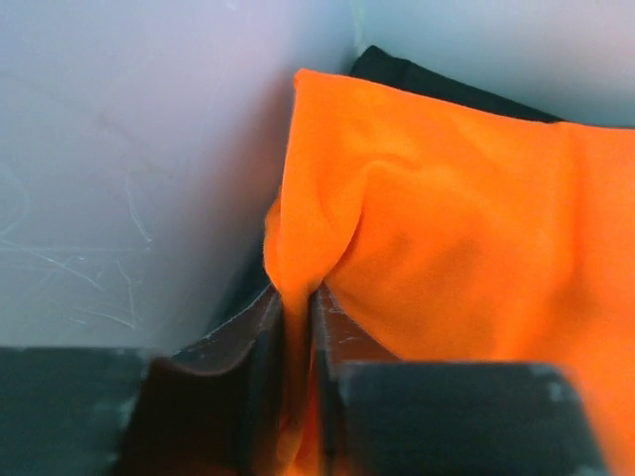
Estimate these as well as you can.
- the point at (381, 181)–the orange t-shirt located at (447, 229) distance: 3.4 cm
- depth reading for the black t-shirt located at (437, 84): 19.6 cm
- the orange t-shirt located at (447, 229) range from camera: 16.3 cm
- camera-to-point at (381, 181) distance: 16.4 cm
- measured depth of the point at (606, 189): 15.7 cm
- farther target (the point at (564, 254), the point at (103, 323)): The point at (564, 254)
